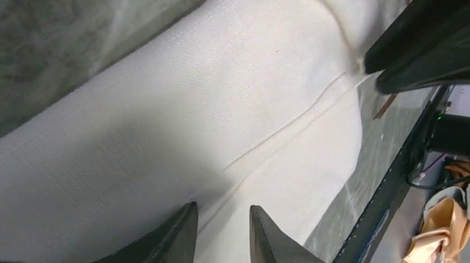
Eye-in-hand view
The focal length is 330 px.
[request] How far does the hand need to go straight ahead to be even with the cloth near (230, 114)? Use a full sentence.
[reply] Only counting the approach direction, the cloth near (230, 114) is forward of the fingertip plane by 1.3 inches.
